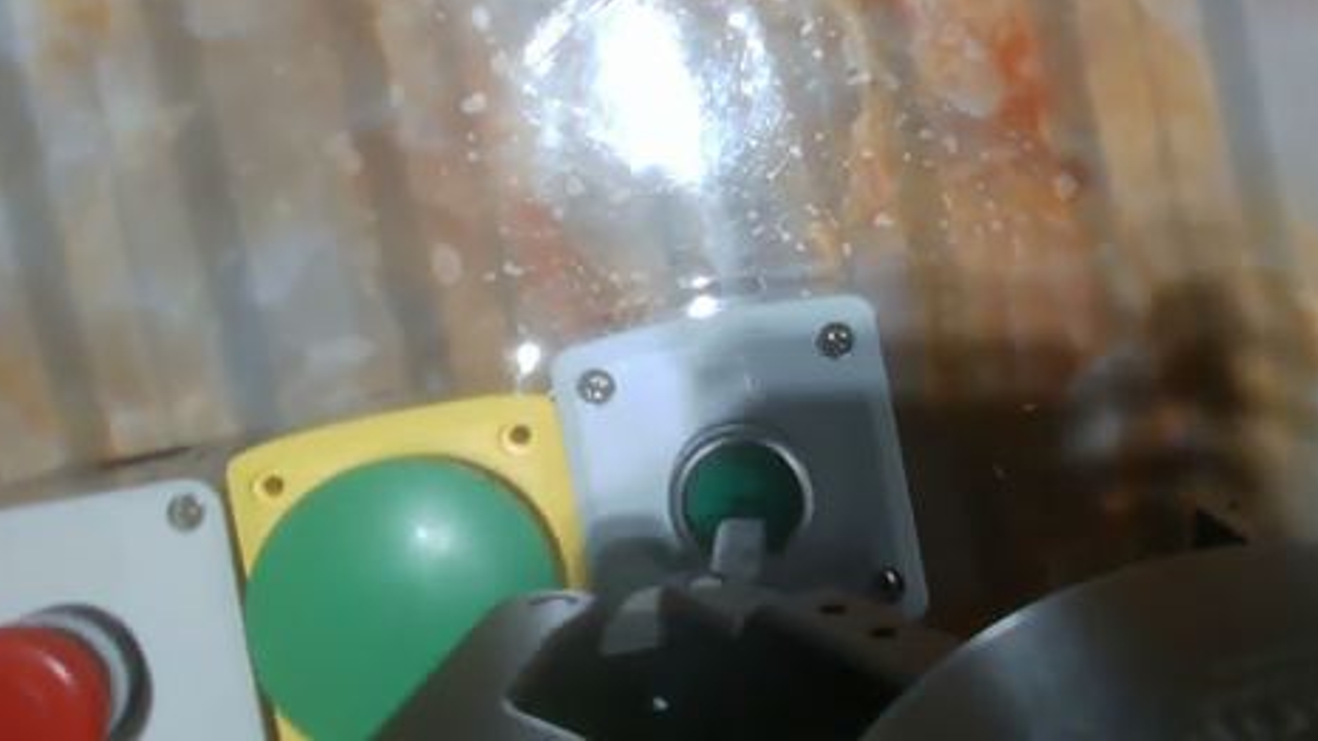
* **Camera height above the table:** 34.1 cm
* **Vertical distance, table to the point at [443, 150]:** 0.0 cm
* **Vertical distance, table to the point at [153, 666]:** 6.9 cm
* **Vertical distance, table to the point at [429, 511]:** 8.4 cm
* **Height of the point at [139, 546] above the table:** 6.9 cm
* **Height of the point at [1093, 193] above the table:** 0.0 cm
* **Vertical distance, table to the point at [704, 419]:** 7.3 cm
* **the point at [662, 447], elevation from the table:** 7.3 cm
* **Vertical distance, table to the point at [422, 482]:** 8.3 cm
